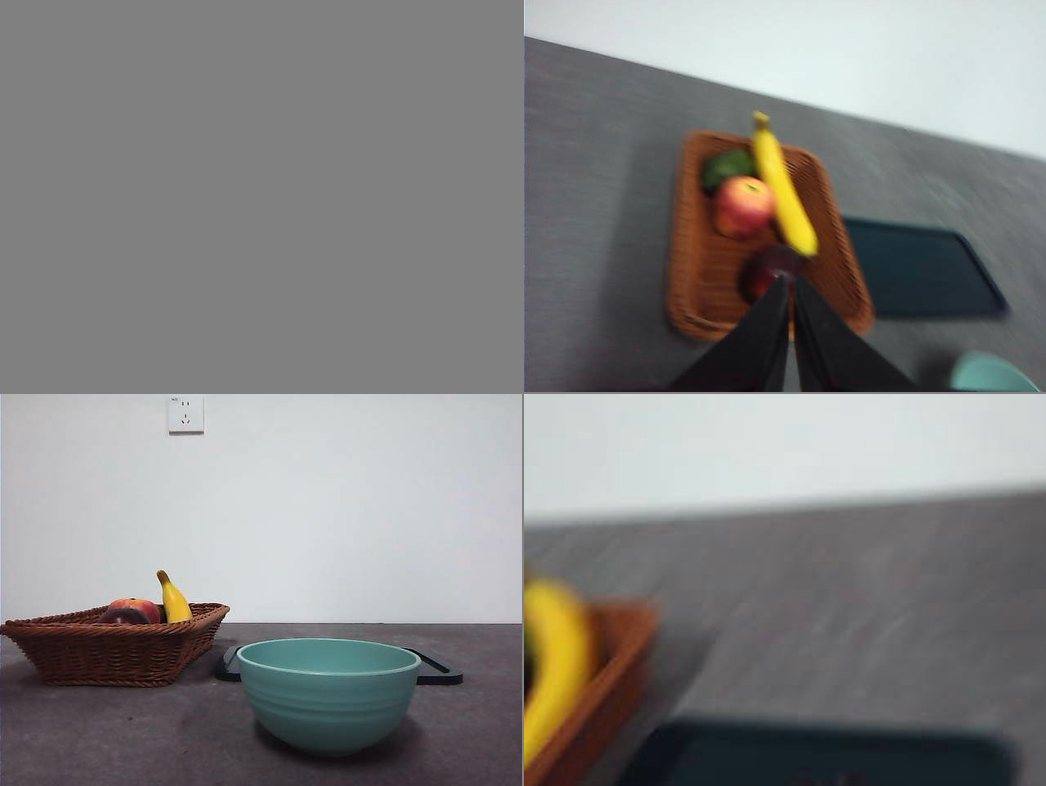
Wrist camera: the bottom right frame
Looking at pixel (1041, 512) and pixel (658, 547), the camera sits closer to pixel (1041, 512).
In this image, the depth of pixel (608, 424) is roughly 878 mm.
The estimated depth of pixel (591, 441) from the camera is 899 mm.
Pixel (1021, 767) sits 469 mm from the camera.
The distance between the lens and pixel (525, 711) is 600 mm.
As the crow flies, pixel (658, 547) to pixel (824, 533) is 192 mm.
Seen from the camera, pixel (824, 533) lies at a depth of 786 mm.
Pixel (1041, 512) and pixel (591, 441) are 505 mm apart.
